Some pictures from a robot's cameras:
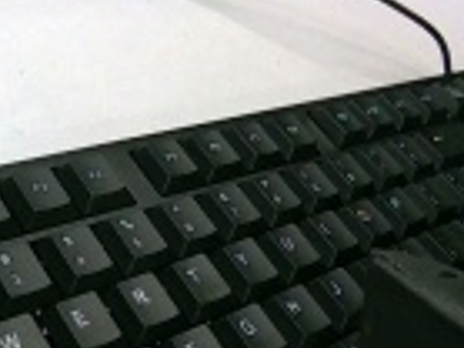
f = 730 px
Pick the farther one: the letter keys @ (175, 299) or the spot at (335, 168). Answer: the spot at (335, 168)
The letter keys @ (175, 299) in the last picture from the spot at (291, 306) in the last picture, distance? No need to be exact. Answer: 0.03 meters
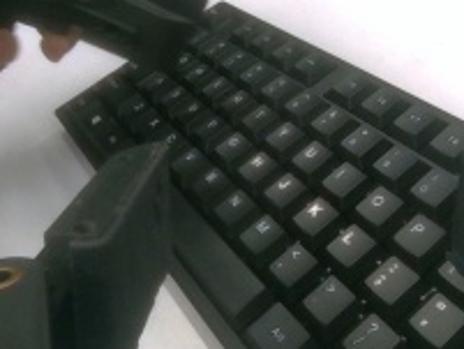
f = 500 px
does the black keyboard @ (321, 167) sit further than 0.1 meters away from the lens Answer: yes
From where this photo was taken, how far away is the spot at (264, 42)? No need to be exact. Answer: 0.27 meters
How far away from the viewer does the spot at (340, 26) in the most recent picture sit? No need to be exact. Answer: 0.30 meters
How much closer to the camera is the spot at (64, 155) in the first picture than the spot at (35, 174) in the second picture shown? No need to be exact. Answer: 0.08 meters
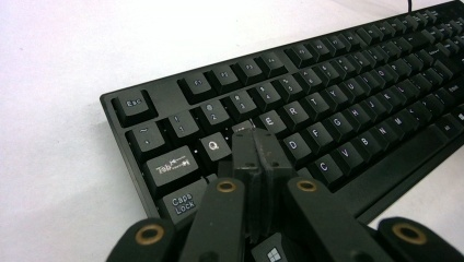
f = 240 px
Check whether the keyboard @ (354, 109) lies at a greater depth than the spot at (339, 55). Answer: no
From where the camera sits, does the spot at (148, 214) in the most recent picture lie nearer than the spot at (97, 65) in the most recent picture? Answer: yes
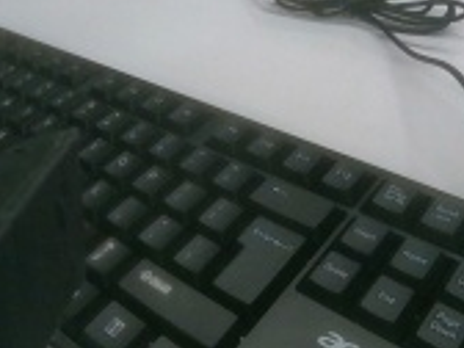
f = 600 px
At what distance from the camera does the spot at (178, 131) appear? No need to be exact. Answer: 0.28 meters
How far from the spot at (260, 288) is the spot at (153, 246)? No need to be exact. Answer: 0.05 meters
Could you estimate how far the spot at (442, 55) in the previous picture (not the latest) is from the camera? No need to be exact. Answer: 0.22 meters
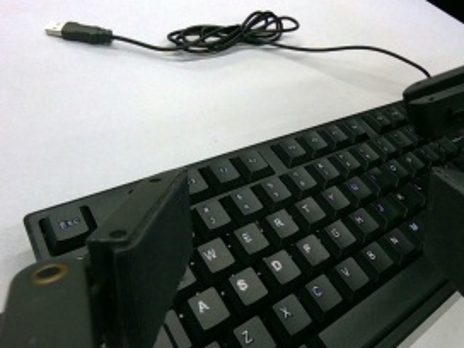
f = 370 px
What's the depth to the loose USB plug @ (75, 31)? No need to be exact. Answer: 0.29 meters
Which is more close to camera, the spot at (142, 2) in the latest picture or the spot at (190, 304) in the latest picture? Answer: the spot at (190, 304) in the latest picture
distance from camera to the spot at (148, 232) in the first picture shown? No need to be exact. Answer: 0.20 meters
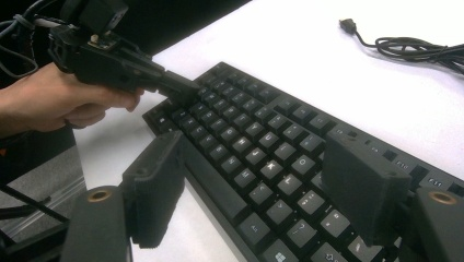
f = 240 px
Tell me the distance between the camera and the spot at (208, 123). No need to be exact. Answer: 0.24 meters
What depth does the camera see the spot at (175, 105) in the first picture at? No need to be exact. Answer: 0.29 meters
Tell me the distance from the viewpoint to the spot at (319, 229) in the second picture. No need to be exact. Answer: 0.18 meters
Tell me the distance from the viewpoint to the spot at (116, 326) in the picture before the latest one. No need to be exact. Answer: 0.07 meters
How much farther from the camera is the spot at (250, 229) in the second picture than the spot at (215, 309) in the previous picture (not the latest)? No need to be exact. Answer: 0.05 meters
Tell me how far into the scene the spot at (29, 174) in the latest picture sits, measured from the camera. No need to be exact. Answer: 1.36 meters
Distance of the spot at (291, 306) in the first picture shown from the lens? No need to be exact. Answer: 0.20 meters
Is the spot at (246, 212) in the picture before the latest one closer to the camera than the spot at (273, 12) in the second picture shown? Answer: yes
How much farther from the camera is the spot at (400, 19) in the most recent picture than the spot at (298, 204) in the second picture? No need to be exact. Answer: 0.11 meters
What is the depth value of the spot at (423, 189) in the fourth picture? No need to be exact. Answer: 0.23 meters
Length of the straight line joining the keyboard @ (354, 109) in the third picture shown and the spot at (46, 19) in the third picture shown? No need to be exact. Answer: 0.23 meters
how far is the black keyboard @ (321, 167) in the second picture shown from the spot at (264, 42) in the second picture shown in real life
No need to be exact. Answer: 0.10 meters
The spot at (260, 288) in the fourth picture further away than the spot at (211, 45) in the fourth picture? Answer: no
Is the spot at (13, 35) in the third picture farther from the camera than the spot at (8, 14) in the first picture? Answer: no
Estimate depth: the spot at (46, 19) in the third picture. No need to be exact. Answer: 0.17 meters
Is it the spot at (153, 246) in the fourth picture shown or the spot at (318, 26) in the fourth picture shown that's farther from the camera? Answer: the spot at (318, 26) in the fourth picture shown
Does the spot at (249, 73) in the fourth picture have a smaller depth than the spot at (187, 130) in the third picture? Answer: no
